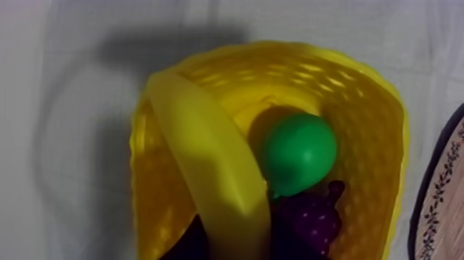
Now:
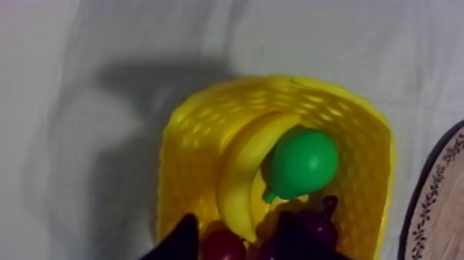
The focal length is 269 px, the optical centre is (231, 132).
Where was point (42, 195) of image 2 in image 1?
[33, 185]
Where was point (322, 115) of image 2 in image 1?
[321, 85]
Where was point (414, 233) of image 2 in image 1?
[426, 216]
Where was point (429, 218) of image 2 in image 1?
[442, 200]
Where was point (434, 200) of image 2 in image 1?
[448, 181]
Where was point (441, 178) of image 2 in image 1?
[456, 155]
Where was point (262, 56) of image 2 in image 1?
[253, 21]
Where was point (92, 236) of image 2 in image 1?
[85, 225]
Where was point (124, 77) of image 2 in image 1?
[105, 55]
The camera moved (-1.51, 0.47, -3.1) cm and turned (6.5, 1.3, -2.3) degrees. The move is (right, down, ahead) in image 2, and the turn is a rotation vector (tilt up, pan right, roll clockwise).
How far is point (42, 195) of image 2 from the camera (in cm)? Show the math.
Match in image 1: (33, 185)
Lens distortion: too large to triangulate
Estimated depth ≈ 31.9 cm
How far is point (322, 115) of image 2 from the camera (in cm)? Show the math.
Match in image 1: (321, 85)
Lens distortion: too large to triangulate
Estimated depth ≈ 23.9 cm
